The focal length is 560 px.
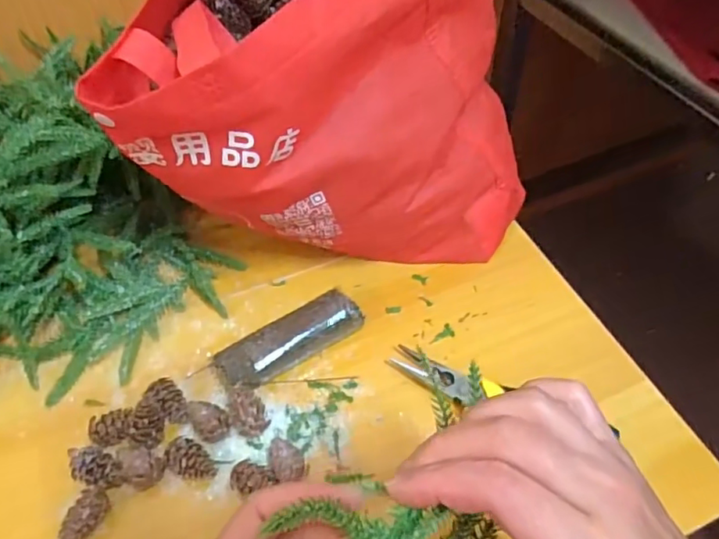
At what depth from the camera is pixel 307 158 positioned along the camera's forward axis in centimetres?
38.1

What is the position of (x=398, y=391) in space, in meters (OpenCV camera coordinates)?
(0.028, 0.090, 0.414)

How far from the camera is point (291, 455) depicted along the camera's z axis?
14.52 inches

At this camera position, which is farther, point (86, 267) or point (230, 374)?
point (86, 267)

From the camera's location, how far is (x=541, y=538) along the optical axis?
0.590 ft

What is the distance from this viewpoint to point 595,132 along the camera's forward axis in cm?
71.4

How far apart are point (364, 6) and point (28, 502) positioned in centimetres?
38.8

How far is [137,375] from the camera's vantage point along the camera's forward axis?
431 mm

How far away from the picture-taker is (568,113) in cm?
74.7

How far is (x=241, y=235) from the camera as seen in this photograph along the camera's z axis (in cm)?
50.8

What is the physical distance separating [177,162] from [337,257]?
0.182 metres

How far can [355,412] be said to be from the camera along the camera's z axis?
0.406 m

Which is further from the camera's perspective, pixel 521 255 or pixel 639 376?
pixel 521 255

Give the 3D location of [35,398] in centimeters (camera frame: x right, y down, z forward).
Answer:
(-24.2, 9.6, 42.3)

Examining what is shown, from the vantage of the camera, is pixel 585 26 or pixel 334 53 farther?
pixel 585 26

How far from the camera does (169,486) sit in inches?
14.81

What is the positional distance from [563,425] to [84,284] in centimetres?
41.7

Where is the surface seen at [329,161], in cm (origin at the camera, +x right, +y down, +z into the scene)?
(-2.1, -7.5, 39.1)

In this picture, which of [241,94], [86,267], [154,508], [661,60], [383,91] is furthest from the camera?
[661,60]

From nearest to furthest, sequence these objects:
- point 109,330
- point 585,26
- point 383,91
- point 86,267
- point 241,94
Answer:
point 241,94, point 383,91, point 109,330, point 86,267, point 585,26

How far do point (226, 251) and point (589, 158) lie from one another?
504mm

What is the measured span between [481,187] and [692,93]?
0.306 m

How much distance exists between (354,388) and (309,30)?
0.808ft
